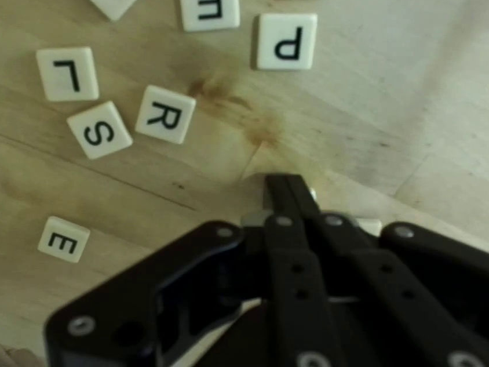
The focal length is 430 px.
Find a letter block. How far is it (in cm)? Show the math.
Pixel: (97, 125)
Opposite edges: (89, 109), (111, 153)
Apparent span = √((111 - 89)² + (153 - 109)²) = 49 px
Physical span ≈ 1.8 cm
Distance = focal length × physical span / apparent span = 430 × 1.8 / 49 = 15.8 cm
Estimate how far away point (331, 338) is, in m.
0.074
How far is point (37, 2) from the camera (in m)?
0.142
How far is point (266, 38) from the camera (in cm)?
14.3
